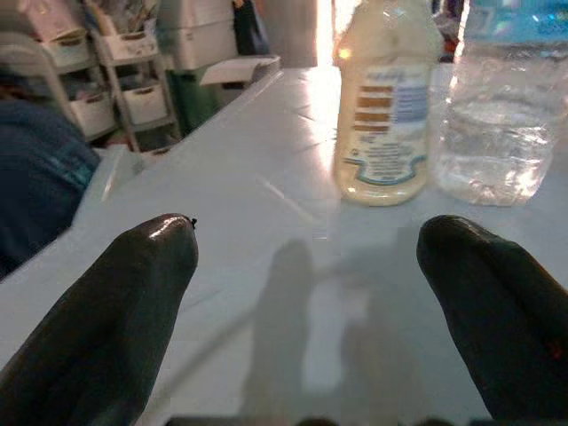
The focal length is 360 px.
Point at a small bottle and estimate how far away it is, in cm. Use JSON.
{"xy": [389, 49], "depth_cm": 18.6}
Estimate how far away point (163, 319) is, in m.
0.08
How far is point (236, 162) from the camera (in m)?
0.32
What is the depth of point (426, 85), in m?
0.20
